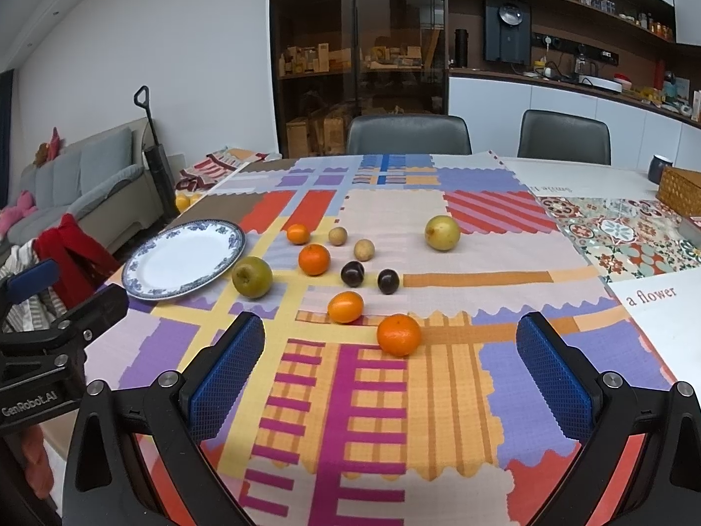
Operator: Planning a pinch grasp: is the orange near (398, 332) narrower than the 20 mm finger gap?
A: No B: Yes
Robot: A: No
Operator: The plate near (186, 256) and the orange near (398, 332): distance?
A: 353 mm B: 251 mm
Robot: A: 353 mm
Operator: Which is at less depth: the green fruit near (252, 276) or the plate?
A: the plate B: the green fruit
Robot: B: the green fruit
